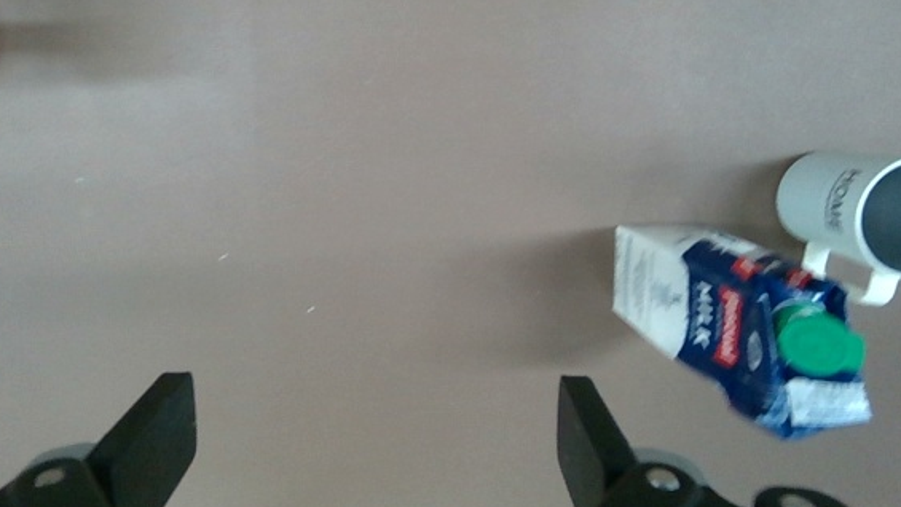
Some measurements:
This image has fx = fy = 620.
Q: Tell me the along-axis distance from the gripper's tips to the round green cap. Use a full sentence.
A: In the gripper's forward direction, the gap from the tips to the round green cap measures 13.4 cm.
Q: Tell me the along-axis distance from the gripper's tips to the cup. Use a full sentence.
A: In the gripper's forward direction, the gap from the tips to the cup measures 24.9 cm.
Q: To line the hand up with the cup, how far left or right, and how far up or down? Use a full sentence.
A: Depth aside, aligning with the cup needs a move of 30.2 cm right and 2.3 cm up.
